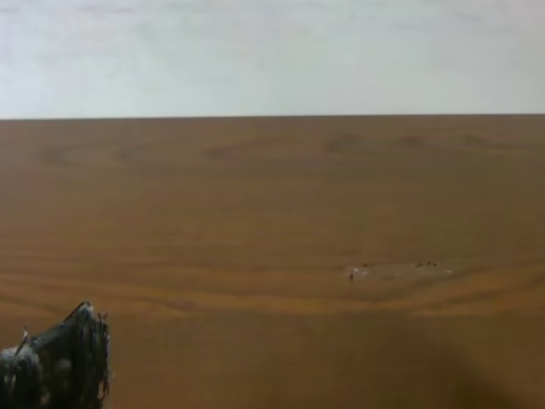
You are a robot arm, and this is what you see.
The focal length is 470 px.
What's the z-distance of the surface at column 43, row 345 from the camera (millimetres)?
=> Depth: 88mm.
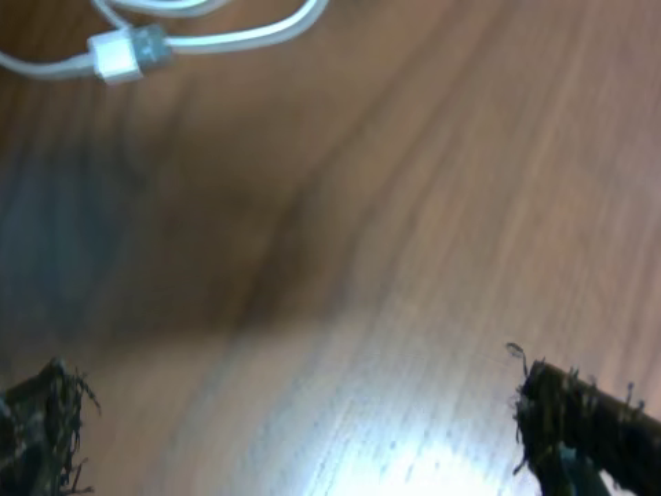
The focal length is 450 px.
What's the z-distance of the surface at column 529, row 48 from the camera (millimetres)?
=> Depth: 190mm.
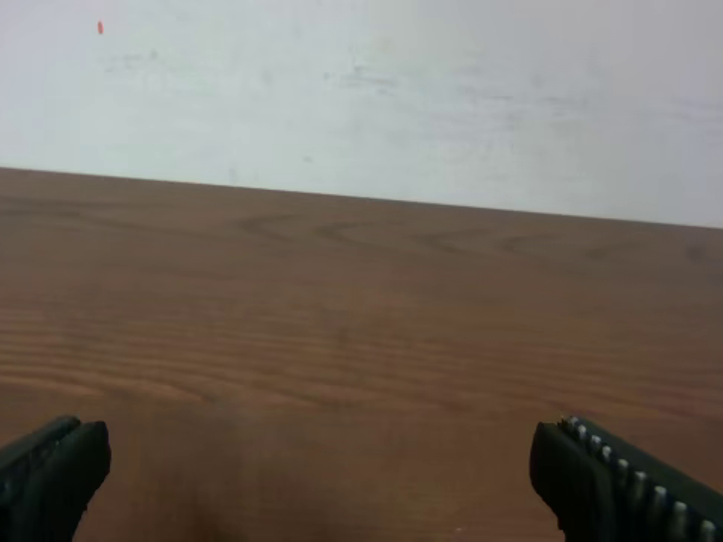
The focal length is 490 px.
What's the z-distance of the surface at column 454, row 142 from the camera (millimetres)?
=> Depth: 601mm.
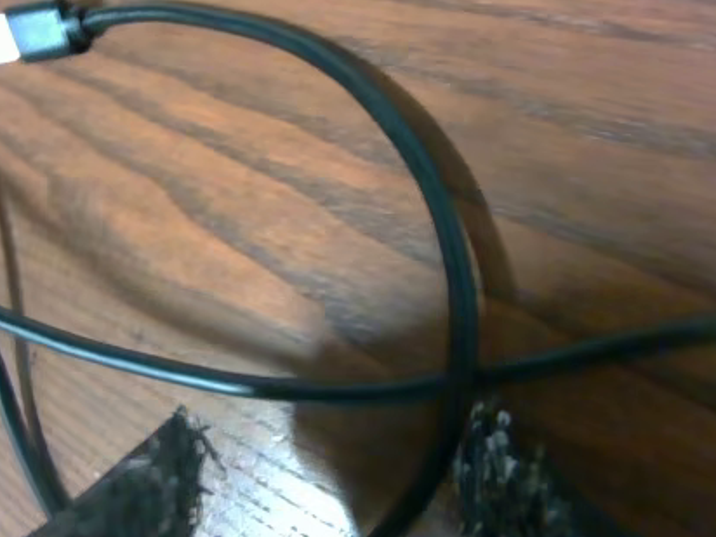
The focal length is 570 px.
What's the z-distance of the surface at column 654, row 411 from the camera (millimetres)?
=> Depth: 91mm.
